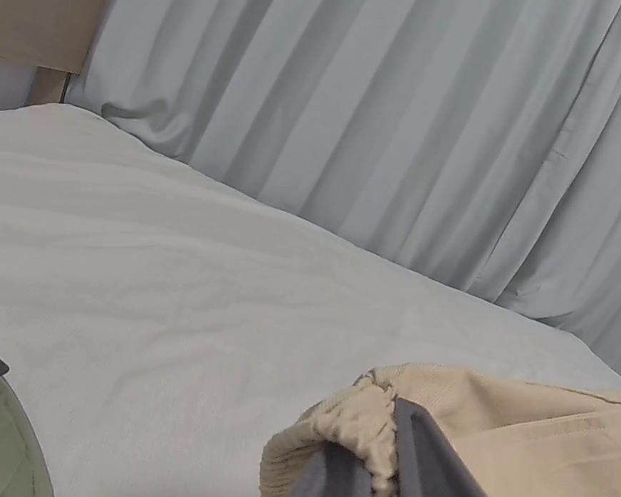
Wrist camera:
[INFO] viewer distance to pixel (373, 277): 85.2 cm.
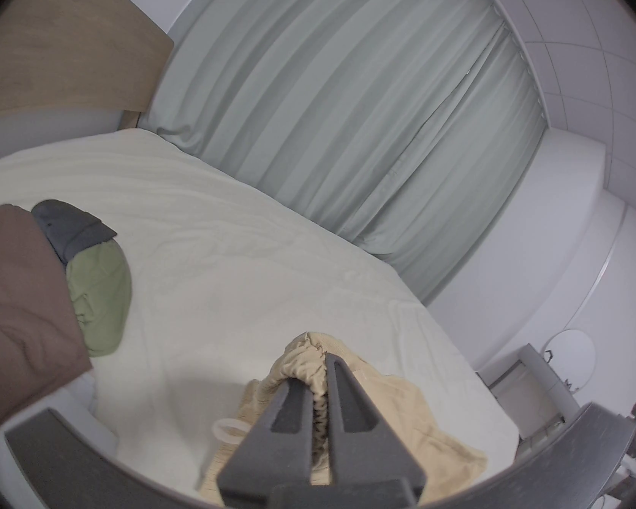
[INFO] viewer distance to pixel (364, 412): 5.2 cm.
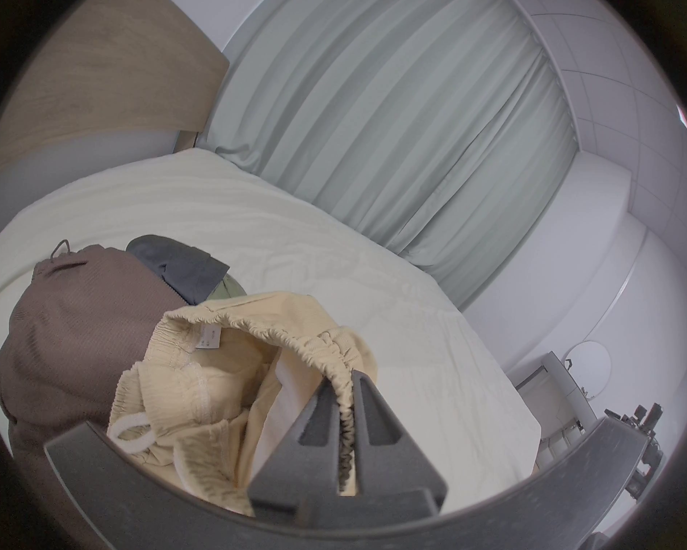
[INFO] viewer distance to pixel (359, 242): 100.9 cm.
